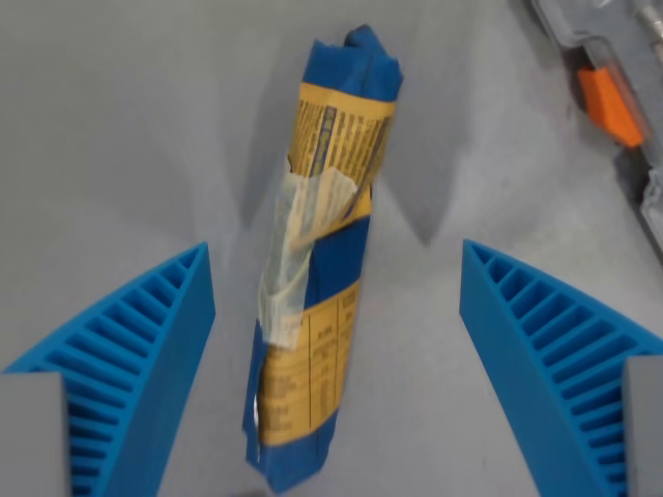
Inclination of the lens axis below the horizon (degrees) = 70 deg
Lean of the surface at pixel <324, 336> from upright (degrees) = 40 deg
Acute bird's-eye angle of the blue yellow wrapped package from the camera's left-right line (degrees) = 81 deg
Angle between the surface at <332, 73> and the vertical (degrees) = 48 deg
